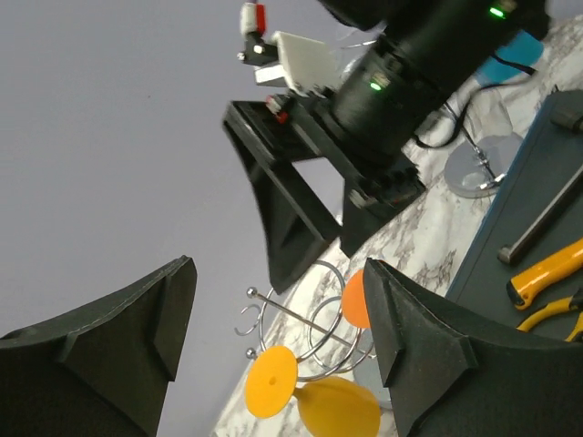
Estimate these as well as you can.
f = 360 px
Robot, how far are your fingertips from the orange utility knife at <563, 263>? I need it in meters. 0.438 m
